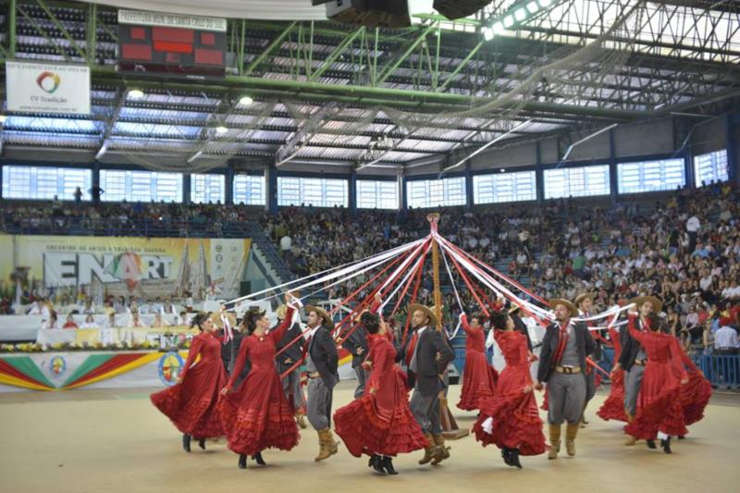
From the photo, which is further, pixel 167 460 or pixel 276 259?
pixel 276 259

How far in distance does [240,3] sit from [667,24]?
448 inches

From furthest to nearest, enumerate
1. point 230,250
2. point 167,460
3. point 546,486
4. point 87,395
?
point 230,250, point 87,395, point 167,460, point 546,486

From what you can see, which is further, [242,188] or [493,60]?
[242,188]

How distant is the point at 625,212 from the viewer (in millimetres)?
31719

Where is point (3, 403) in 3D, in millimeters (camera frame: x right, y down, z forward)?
(-7251, 3109, 16641)

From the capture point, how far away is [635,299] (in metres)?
11.2

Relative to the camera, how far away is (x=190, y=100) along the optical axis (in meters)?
26.8

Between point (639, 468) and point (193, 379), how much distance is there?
5.30 m

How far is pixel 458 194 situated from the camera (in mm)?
39000

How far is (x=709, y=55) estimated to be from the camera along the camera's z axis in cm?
2566

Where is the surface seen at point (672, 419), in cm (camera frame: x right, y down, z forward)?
(343, 196, 954)

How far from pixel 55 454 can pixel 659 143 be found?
2889cm

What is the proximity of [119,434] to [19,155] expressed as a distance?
82.6ft

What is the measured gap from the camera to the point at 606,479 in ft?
26.0

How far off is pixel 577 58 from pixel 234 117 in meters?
16.1

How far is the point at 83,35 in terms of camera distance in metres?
21.5

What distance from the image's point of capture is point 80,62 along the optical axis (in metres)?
17.2

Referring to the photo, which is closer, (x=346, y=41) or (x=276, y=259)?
(x=346, y=41)

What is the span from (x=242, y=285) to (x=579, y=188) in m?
15.2

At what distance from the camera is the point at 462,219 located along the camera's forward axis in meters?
35.6

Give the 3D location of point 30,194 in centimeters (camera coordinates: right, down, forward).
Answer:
(-1372, -210, 3406)

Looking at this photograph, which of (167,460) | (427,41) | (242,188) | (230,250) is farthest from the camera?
(242,188)
